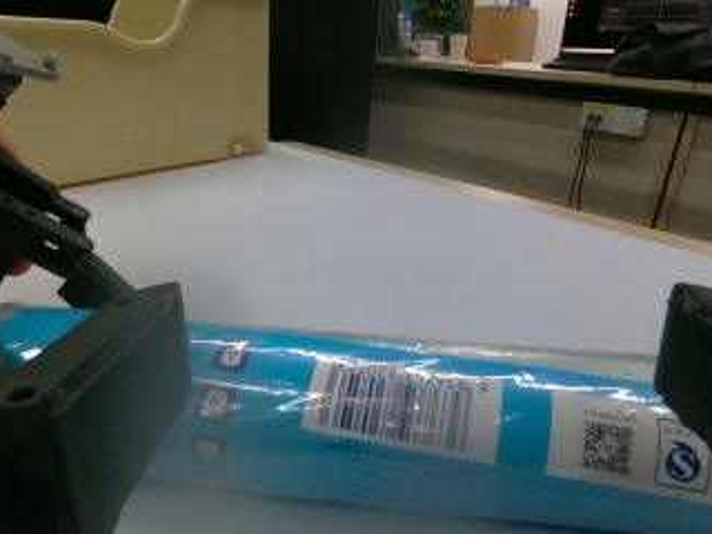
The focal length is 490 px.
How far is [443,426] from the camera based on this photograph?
15.2 centimetres

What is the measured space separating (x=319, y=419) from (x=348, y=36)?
1.247 m

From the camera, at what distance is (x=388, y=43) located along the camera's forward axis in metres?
2.119

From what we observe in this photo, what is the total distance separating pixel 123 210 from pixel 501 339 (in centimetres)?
36.2

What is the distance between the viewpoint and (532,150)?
155.6 cm

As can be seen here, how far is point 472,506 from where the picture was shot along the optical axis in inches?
6.08

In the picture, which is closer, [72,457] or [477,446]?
[72,457]

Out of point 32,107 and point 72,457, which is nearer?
point 72,457

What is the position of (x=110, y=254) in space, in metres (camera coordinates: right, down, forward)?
(-0.183, -0.009, 0.367)

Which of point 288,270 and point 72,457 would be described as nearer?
point 72,457

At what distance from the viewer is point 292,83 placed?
118.3 centimetres

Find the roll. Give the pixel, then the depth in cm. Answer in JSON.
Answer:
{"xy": [575, 434], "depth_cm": 14.7}

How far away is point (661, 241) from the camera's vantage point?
1.422 feet

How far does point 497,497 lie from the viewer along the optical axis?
0.151m

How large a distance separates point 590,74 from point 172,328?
1.525m

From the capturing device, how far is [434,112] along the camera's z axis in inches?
69.56

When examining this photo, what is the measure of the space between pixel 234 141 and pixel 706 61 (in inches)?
49.57

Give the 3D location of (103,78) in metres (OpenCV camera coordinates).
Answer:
(-0.253, -0.189, 0.494)
